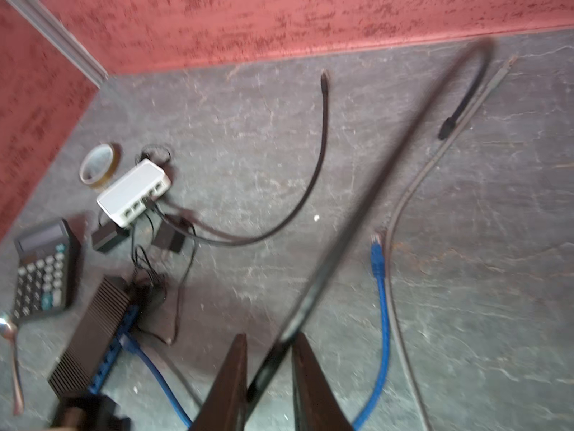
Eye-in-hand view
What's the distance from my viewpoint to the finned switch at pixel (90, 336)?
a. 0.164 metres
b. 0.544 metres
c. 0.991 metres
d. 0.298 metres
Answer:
d.
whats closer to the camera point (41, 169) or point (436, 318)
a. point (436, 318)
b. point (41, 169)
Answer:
a.
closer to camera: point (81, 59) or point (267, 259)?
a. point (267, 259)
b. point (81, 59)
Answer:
a.
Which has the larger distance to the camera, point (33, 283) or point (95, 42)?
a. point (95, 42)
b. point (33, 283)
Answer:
a.
